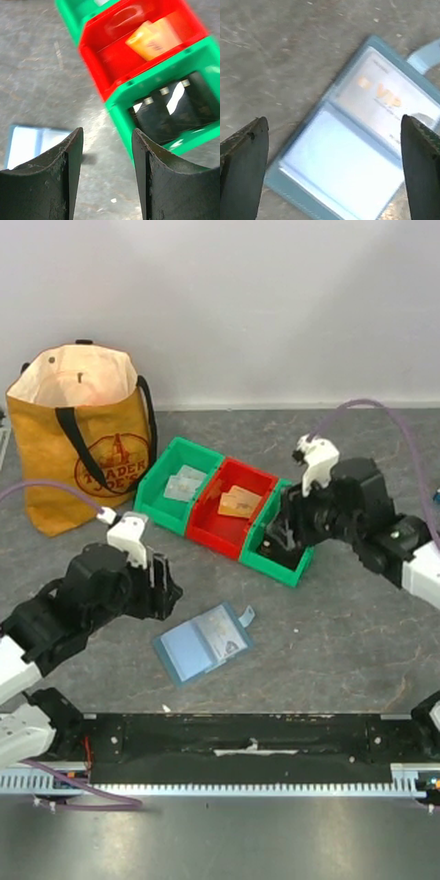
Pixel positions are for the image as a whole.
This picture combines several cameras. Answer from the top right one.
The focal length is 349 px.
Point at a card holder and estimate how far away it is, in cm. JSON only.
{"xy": [355, 151], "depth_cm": 29.5}
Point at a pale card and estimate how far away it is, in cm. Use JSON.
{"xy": [390, 97], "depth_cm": 30.9}
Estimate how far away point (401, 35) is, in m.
0.33
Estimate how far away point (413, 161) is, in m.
0.12
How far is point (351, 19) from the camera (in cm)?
31.4
